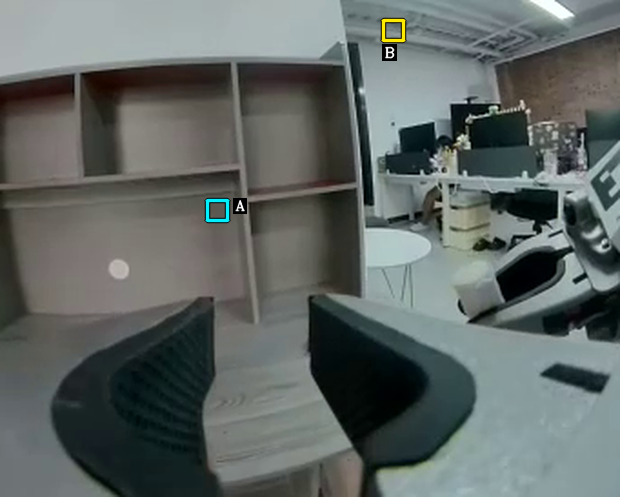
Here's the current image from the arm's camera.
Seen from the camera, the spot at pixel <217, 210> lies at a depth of 0.63 metres.
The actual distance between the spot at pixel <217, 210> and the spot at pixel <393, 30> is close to 4.11 metres.
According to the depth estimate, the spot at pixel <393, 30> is 3.09 metres from the camera.
